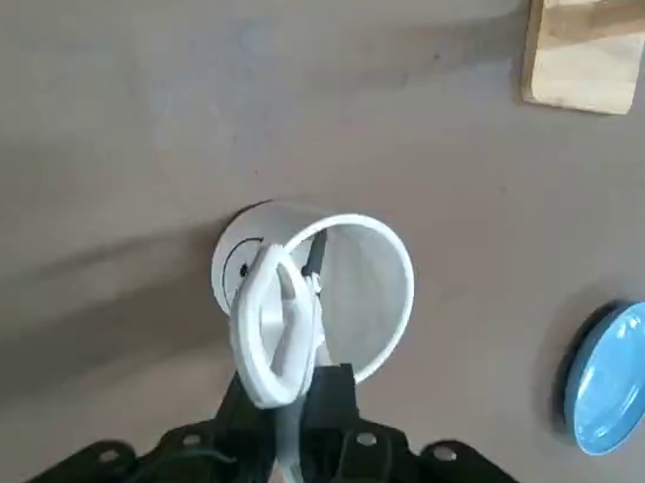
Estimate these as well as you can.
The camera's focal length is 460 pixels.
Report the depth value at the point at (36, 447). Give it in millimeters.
I'd estimate 253 mm.
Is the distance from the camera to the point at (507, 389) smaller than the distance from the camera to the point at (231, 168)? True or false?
False.
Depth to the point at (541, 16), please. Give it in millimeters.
Looks like 366 mm.
